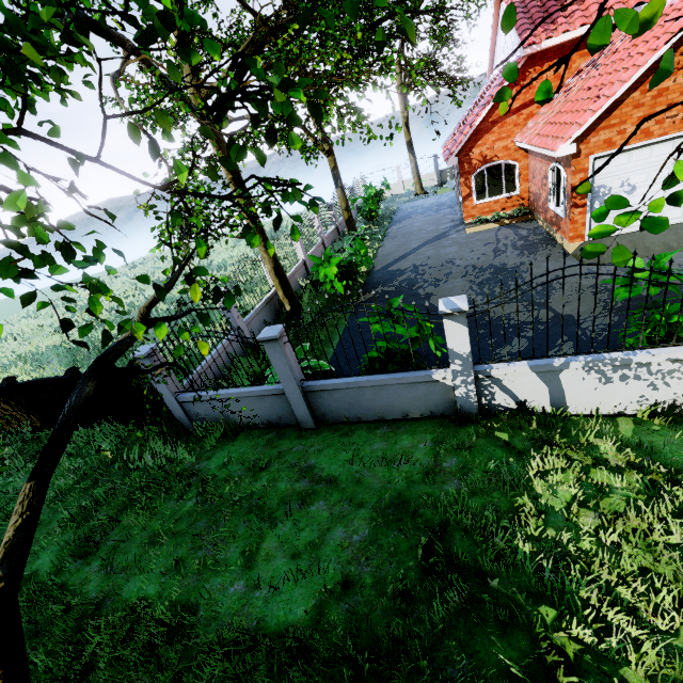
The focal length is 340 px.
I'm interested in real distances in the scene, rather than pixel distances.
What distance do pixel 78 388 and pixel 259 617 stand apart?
3.86 m

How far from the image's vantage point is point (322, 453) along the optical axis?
21.5ft

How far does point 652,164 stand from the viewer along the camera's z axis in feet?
32.3

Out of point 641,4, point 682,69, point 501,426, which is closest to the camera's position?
point 501,426

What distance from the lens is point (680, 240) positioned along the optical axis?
9.84m

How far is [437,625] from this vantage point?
3801 millimetres

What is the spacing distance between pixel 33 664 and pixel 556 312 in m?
11.8

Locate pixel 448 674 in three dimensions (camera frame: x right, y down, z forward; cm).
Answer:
(108, 336, 344)

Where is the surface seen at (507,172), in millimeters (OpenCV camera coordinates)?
(7635, -7782, 15711)

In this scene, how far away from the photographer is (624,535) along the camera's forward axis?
402 cm

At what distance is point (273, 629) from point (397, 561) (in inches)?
68.1

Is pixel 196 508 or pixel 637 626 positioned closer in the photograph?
pixel 637 626

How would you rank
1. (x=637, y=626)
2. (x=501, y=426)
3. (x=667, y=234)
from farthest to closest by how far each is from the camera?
(x=667, y=234), (x=501, y=426), (x=637, y=626)

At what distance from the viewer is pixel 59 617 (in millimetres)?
5180

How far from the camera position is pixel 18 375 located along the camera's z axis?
582 inches

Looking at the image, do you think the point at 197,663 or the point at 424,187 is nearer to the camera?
the point at 197,663

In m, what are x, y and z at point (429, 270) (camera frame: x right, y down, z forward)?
(3.55, -2.87, 13.79)

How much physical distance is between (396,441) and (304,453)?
182 centimetres

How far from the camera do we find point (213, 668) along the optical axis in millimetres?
3920

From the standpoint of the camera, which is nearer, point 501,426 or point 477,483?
point 477,483

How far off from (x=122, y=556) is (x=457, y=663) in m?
5.44

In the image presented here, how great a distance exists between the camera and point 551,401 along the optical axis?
19.2 feet

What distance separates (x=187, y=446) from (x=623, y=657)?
795 centimetres
